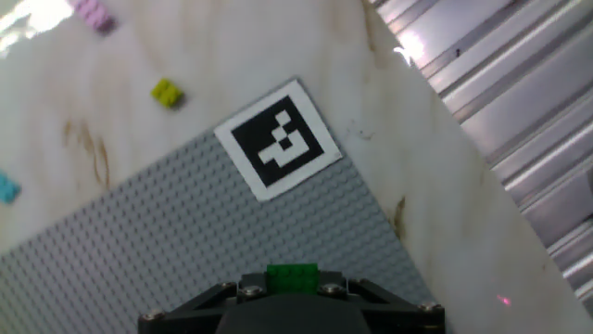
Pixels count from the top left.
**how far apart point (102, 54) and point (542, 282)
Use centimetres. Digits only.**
36.2

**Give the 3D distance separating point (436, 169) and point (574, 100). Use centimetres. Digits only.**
11.1

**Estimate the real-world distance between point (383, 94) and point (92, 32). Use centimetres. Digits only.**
21.2

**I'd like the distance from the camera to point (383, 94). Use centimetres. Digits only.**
30.3

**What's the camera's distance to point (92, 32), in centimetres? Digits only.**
29.8

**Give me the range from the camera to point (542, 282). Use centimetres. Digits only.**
31.3

